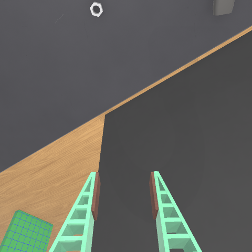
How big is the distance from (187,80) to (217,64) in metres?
0.128

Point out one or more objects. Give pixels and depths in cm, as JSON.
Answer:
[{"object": "nut", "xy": [92, 10], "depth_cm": 16.4}]

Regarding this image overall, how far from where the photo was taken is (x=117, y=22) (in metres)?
0.175

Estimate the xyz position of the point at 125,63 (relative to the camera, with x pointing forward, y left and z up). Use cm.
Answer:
(20.0, 0.0, 6.6)

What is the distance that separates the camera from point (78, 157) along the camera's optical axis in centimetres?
126.2

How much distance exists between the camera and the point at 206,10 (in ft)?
0.555

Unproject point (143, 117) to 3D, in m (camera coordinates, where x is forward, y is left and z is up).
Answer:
(0.811, -0.076, 0.037)

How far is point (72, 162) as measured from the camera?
1297 millimetres

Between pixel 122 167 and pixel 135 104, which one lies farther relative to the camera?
pixel 135 104

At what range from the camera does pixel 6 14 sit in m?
0.171

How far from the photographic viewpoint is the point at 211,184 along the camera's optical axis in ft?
1.513

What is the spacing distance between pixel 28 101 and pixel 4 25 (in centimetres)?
8.3

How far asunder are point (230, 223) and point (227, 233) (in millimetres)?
22

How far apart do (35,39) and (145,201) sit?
484mm

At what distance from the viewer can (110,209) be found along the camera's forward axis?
59.5 cm

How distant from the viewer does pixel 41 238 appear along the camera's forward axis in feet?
5.748
